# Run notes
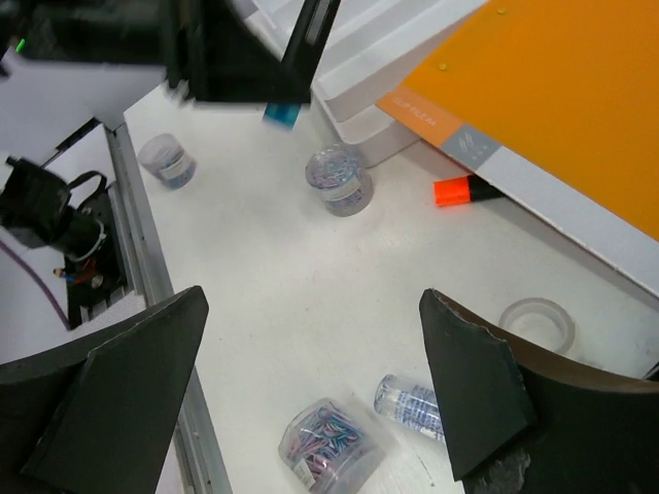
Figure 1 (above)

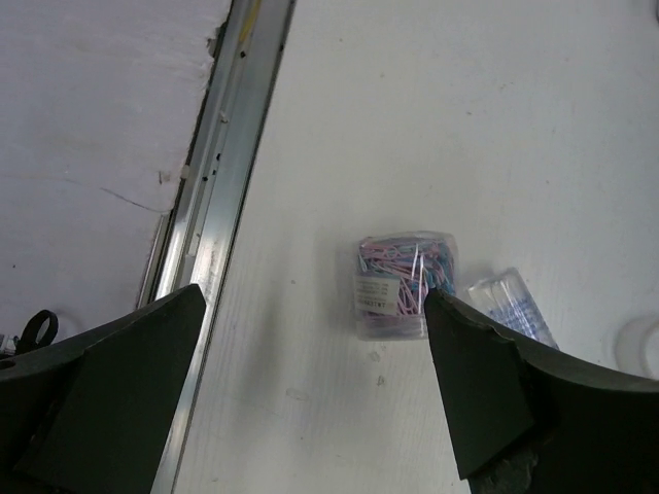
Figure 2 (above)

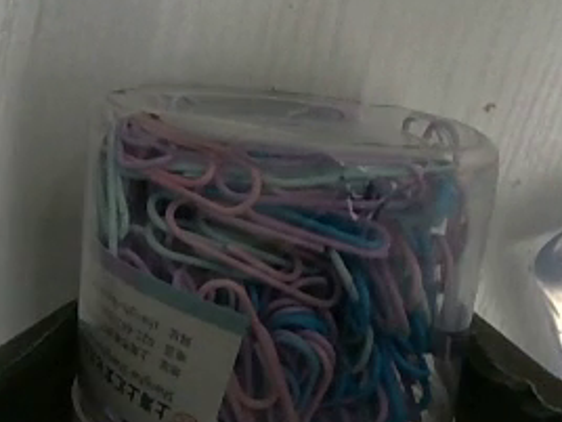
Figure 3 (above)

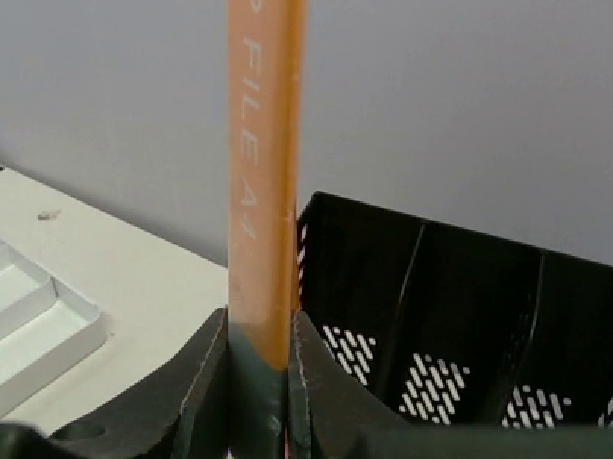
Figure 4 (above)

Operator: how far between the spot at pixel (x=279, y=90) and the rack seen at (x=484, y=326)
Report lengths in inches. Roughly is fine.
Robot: 15
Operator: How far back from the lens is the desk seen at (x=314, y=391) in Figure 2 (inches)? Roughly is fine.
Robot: 10
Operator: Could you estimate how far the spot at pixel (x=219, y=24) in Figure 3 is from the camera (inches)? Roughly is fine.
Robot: 6
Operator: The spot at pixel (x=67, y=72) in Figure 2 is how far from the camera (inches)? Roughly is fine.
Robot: 10
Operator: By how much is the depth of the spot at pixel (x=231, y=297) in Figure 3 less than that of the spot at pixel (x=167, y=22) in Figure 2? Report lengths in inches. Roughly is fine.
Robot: 6
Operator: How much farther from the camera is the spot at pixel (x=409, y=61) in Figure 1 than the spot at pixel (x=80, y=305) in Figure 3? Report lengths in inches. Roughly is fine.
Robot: 14
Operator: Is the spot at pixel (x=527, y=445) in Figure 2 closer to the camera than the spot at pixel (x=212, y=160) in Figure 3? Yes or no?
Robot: yes
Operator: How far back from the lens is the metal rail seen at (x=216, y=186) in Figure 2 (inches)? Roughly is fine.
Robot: 10
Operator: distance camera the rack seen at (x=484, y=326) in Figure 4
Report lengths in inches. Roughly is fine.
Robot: 18
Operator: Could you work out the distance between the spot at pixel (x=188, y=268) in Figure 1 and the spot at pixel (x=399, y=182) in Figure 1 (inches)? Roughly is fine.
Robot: 11
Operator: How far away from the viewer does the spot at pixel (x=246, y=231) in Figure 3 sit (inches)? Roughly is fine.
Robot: 4
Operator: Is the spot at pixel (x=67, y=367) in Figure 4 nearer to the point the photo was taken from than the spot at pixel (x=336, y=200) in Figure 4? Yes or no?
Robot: no
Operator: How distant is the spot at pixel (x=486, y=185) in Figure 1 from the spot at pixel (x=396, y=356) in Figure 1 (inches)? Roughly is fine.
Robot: 7
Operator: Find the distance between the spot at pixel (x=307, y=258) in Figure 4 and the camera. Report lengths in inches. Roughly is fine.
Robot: 18
